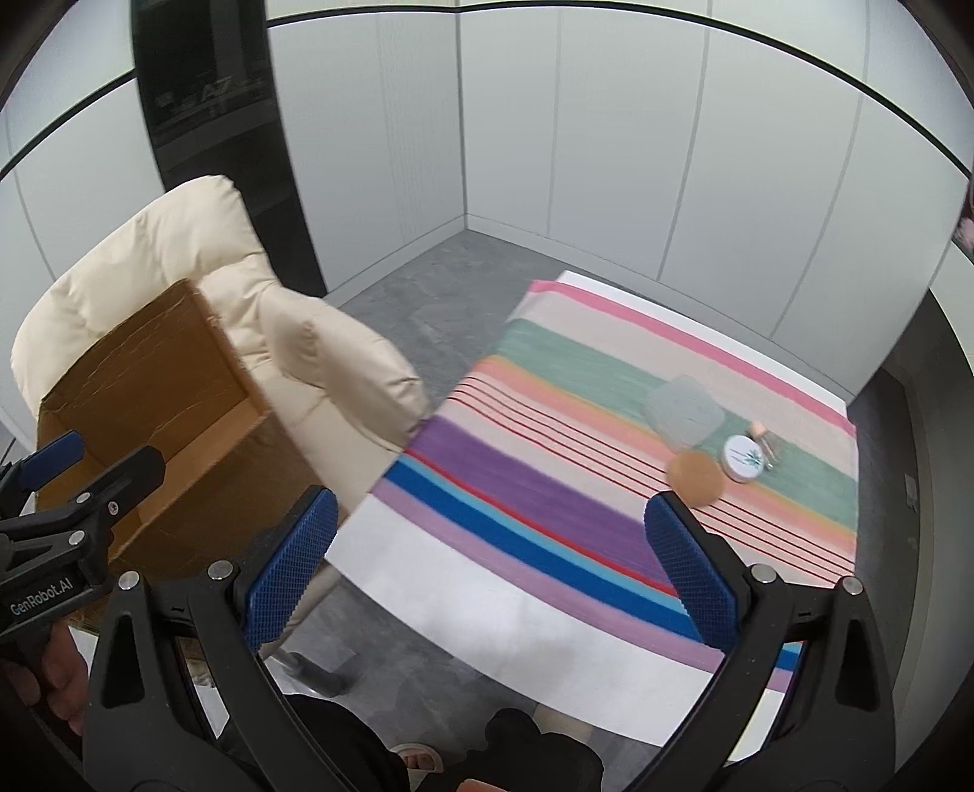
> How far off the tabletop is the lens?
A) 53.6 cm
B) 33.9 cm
B
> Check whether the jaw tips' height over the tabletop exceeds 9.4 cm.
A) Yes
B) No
A
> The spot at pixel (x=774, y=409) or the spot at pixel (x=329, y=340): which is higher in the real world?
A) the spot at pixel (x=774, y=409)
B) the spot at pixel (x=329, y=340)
B
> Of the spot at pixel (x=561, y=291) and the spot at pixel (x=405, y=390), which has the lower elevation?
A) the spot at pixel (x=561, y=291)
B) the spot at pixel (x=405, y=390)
A
